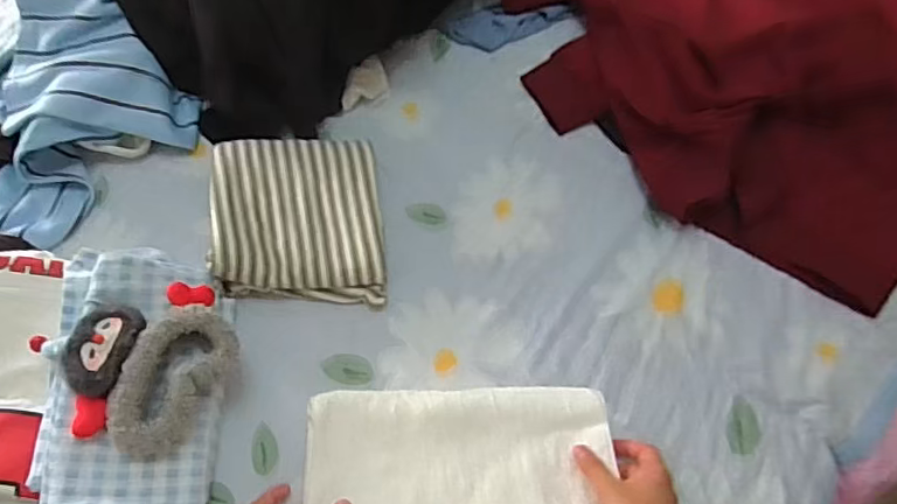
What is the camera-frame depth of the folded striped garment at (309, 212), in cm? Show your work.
Opposite edges: (209, 225), (382, 225)
True size parallel to the image plane ≈ 20.1 cm
Size in pixels = 382 − 209 = 173 px
Focal length ≈ 660 px
Distance from the camera = focal length × true size ÷ size in pixels = 660 × 20.1 ÷ 173 = 76.7 cm
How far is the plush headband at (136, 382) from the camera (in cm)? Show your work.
Opposite edges: (56, 356), (237, 356)
True size parallel to the image plane ≈ 17.4 cm
Size in pixels = 237 − 56 = 181 px
Distance from the camera = focal length × true size ÷ size in pixels = 660 × 17.4 ÷ 181 = 63.4 cm
